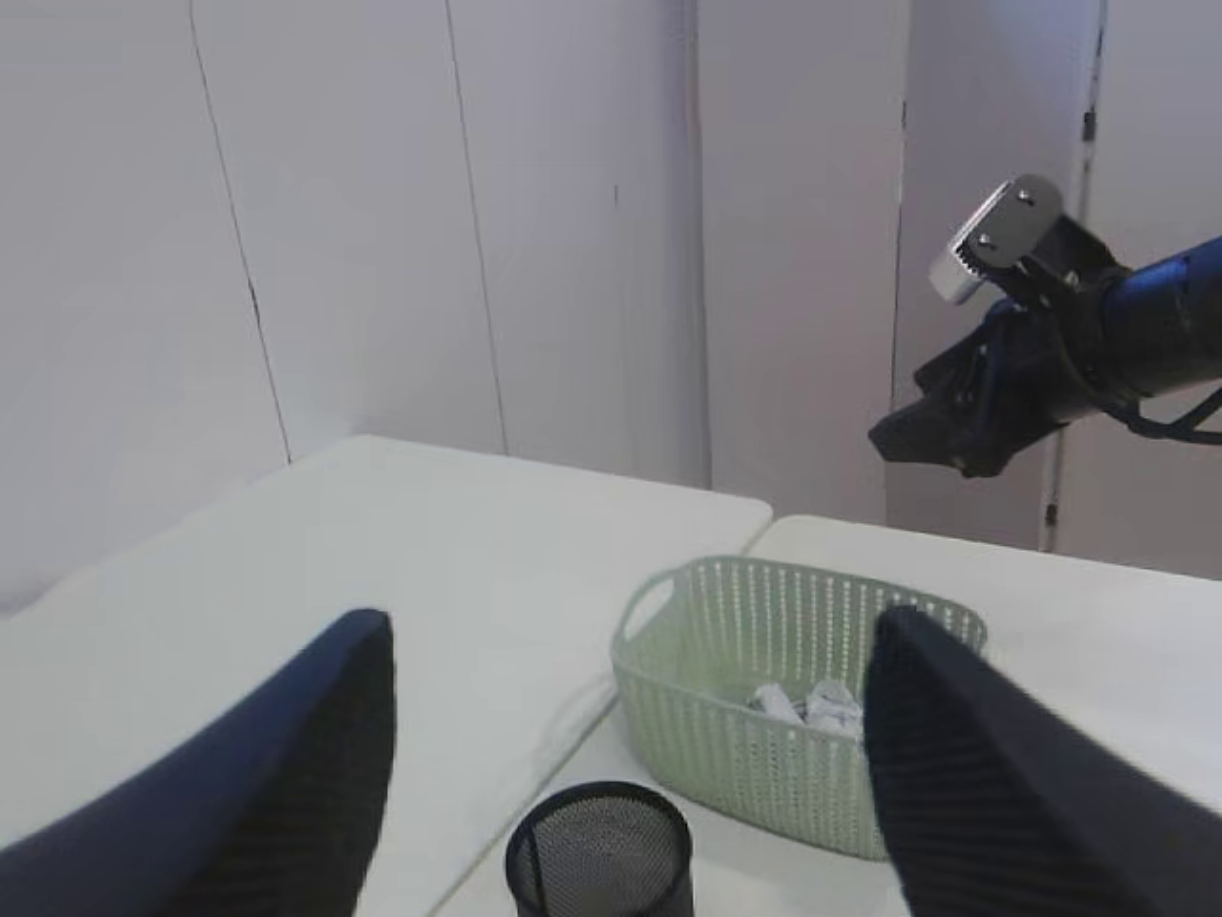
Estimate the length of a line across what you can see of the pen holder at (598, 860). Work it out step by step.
Real span: about 8.4 cm
Opposite edges: (506, 848), (692, 848)
Span in the image = 692 - 506 = 186 px
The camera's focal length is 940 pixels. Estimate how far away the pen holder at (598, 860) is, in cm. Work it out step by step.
Distance from the camera = focal length * real span / span in the image = 940 * 8.4 / 186 = 42.5 cm
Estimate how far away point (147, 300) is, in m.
0.975
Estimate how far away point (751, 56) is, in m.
1.789
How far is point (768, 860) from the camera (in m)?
0.536
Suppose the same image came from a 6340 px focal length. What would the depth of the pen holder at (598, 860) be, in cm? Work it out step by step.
Distance from the camera = focal length * real span / span in the image = 6340 * 8.4 / 186 = 286.3 cm
